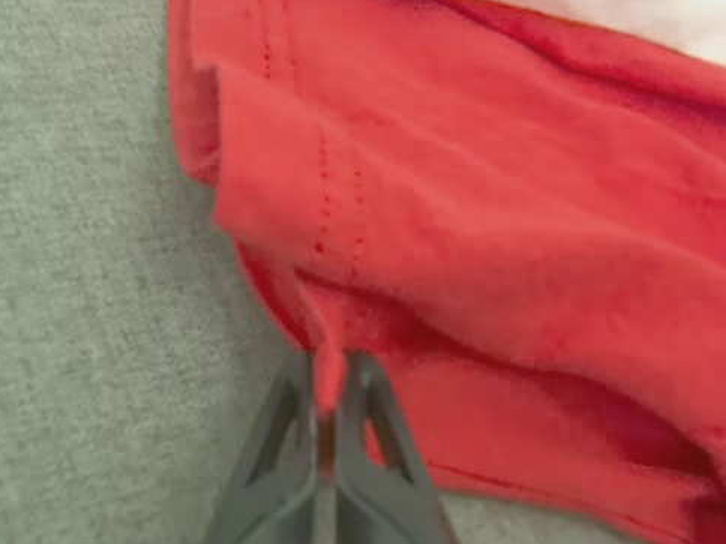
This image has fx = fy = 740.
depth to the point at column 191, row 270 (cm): 11
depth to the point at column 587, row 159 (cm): 16
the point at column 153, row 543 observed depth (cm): 8
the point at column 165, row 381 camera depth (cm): 9
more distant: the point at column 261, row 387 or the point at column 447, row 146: point at column 447, row 146
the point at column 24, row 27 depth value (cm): 12
